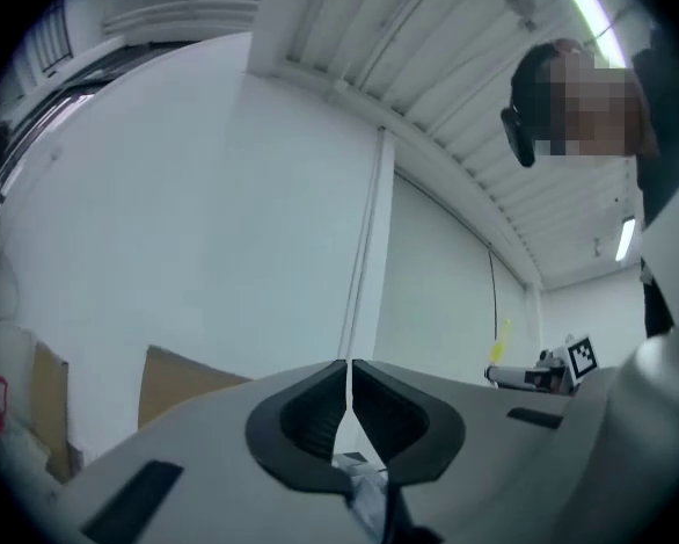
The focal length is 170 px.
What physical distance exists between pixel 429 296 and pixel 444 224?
2.587 feet

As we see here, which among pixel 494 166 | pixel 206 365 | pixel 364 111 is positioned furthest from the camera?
pixel 494 166

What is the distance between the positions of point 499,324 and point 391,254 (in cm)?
166.9

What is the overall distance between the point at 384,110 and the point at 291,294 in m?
1.52

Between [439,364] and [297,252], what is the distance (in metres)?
1.15

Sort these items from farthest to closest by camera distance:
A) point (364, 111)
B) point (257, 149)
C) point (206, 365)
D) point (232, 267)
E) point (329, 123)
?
point (364, 111)
point (329, 123)
point (257, 149)
point (232, 267)
point (206, 365)

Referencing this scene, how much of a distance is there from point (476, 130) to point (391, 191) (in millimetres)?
1234

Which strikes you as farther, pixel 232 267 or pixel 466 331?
pixel 466 331

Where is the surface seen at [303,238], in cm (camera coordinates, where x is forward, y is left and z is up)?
(66.6, 14.3, 13.1)

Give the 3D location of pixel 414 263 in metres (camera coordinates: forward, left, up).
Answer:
(1.125, -0.508, 0.055)

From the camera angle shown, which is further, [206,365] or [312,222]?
[312,222]

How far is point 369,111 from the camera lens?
42.46 inches

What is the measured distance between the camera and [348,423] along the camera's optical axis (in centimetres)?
50.1

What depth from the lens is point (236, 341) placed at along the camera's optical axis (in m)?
0.48

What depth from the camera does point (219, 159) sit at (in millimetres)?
603

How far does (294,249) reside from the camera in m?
0.64

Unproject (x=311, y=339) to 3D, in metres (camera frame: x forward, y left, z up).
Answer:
(0.576, 0.099, -0.232)

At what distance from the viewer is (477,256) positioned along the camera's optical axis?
1596 millimetres

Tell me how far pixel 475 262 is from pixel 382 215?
1410 millimetres

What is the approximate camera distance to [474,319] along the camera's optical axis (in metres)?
1.29

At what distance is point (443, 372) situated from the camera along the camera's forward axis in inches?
39.22

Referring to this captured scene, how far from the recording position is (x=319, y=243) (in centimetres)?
68.8
